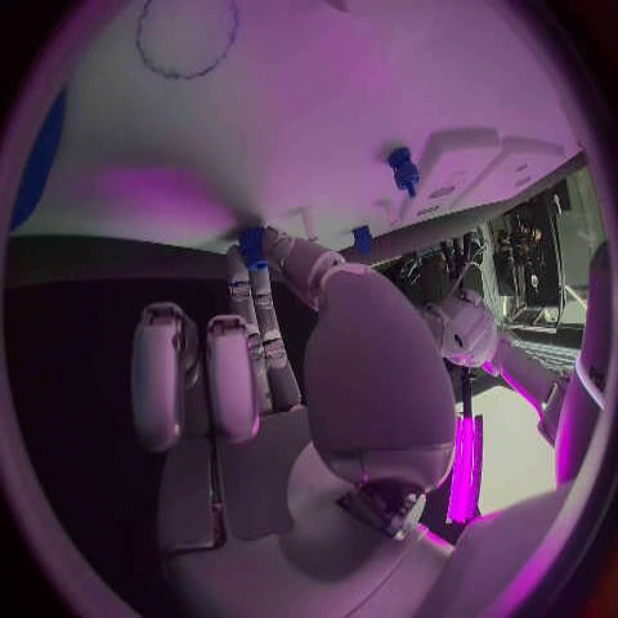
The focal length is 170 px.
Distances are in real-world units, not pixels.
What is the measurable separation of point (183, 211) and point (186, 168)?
0.027 meters

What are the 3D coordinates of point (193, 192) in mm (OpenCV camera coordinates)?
(-51, -43, 65)

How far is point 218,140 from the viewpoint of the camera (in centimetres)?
4.7

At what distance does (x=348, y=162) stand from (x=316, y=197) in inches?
1.23

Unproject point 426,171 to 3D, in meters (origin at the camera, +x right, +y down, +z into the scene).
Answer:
(0.085, -0.076, 0.088)

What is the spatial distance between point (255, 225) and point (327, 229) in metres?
0.080

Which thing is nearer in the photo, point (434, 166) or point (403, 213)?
point (434, 166)

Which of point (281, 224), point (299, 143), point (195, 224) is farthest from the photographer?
point (281, 224)

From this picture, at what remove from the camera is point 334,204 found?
0.398 ft

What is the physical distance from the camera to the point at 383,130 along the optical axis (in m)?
0.060

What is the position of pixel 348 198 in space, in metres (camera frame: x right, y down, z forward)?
(0.034, -0.066, 0.119)

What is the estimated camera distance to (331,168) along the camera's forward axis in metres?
0.082

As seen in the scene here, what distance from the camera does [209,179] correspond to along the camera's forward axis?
0.062 meters

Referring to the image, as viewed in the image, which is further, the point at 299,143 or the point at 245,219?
the point at 245,219

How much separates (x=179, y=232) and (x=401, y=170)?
0.440 feet

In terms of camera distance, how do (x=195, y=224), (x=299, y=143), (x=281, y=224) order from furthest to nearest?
(x=281, y=224)
(x=195, y=224)
(x=299, y=143)

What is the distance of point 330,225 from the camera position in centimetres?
15.9

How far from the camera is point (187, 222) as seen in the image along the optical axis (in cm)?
8.1

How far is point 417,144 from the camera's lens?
6.8 cm

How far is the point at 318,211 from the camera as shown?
0.127 m

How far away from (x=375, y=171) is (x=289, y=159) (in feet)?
0.190

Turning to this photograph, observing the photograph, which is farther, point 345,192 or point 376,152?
point 345,192

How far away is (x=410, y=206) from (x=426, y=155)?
0.077 m
